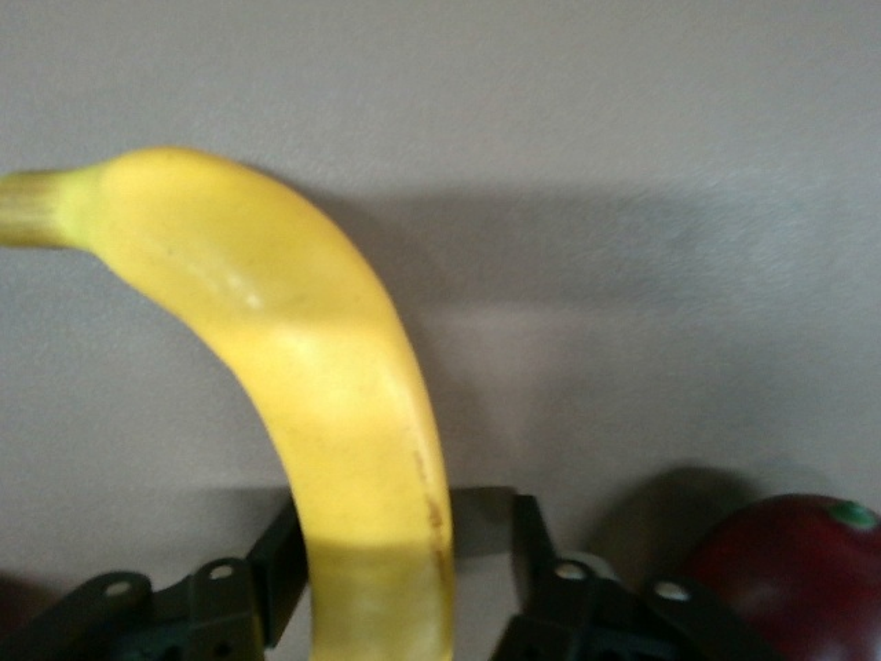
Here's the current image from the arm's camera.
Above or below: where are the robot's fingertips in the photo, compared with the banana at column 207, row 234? The robot's fingertips appear below the banana at column 207, row 234 in the photo.
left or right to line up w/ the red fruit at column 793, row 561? Right, that's it.
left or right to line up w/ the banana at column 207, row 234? Left, that's it.
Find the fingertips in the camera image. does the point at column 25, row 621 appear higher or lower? In the camera image, the point at column 25, row 621 appears lower than the fingertips.
